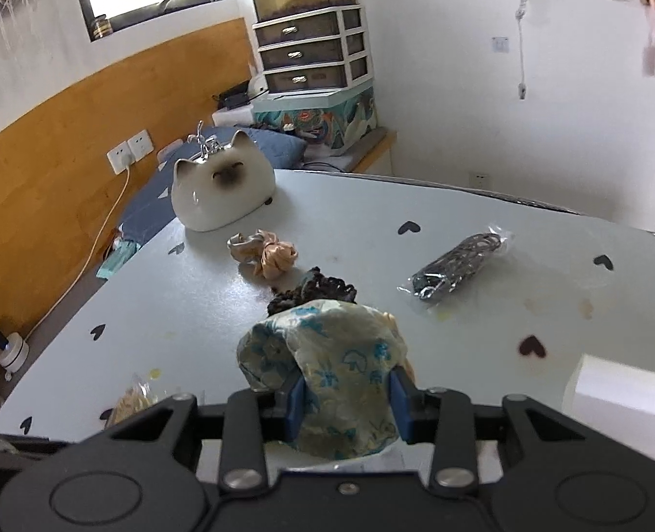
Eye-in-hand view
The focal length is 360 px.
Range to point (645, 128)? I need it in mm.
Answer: approx. 772 millimeters
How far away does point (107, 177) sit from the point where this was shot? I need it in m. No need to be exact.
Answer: approx. 1.00 meters
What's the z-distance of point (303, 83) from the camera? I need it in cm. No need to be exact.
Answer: approx. 113 centimeters
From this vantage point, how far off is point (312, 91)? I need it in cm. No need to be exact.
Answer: approx. 112 centimeters
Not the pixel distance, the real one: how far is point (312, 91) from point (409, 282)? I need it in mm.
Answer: approx. 959 millimeters
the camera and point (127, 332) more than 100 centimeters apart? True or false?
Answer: false
